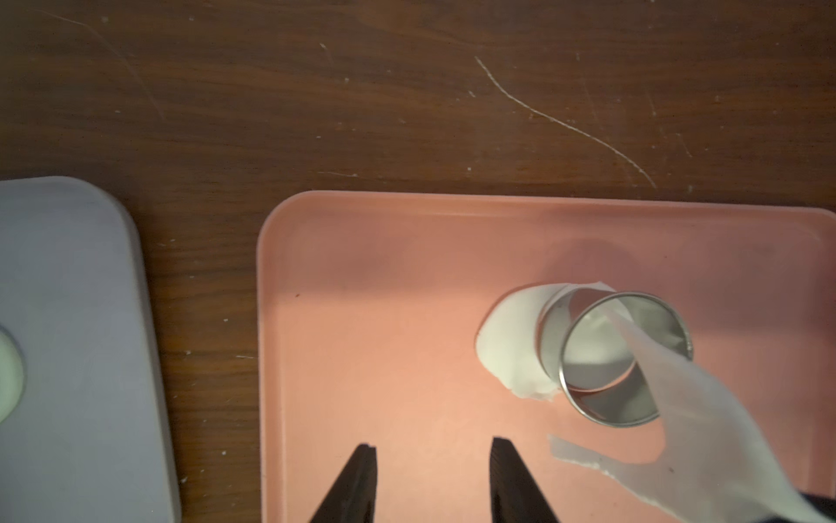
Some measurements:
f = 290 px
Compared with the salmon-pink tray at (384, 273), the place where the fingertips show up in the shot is lower.
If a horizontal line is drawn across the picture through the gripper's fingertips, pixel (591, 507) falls below it.
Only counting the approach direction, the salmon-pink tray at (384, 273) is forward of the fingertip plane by 10.6 centimeters.
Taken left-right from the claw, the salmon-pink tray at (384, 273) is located 2.1 centimeters left.
